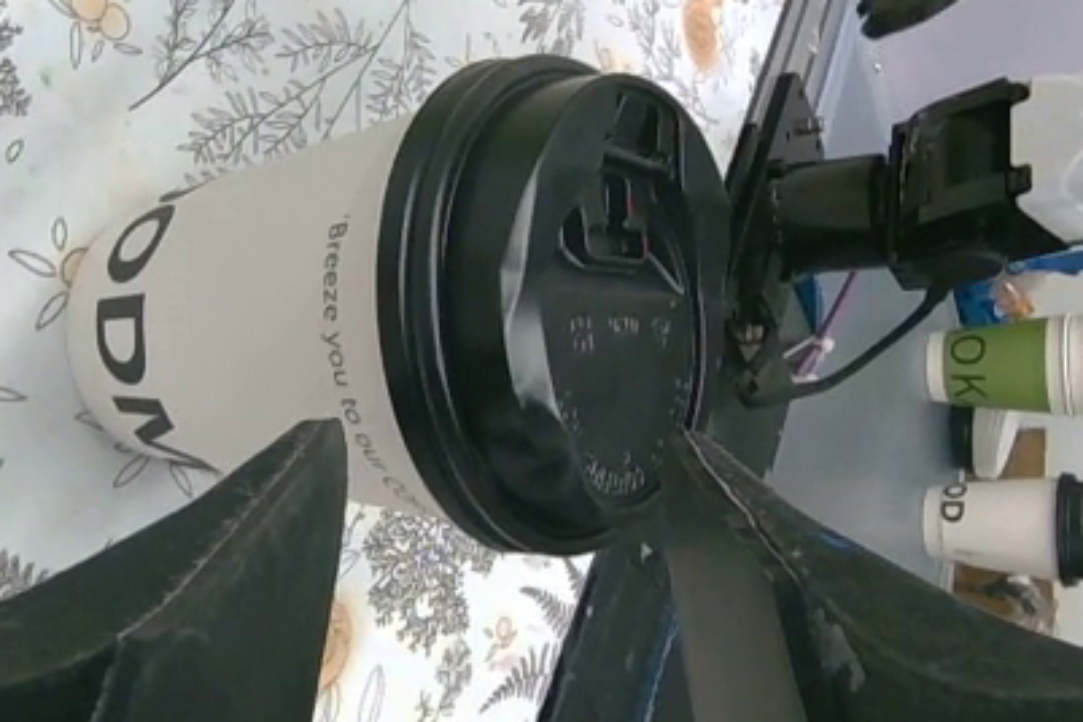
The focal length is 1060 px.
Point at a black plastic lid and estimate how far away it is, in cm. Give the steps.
Pixel: (1076, 521)
Opposite edges: (1077, 480), (1077, 580)
Span in the image = 580 − 480 = 100 px
True span ≈ 7.7 cm
Depth = focal length × true span / span in the image = 1060 × 7.7 / 100 = 81.6 cm
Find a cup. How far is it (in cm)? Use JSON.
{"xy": [453, 278], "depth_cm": 15.6}
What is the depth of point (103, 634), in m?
0.076
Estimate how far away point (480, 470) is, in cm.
16.2
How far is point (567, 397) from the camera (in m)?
0.166
